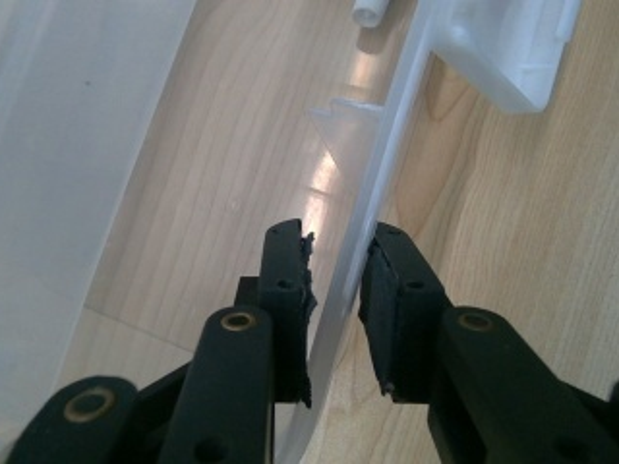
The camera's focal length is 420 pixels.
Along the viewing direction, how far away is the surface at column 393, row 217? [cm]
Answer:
18.4 cm.
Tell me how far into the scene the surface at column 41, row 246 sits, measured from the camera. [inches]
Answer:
8.6 in.
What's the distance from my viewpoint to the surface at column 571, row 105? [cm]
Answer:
17.5 cm.
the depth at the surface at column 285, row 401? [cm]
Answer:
8.1 cm.
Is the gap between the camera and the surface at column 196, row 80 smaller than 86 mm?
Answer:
No.
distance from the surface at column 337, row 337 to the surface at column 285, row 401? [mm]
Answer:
18 mm.
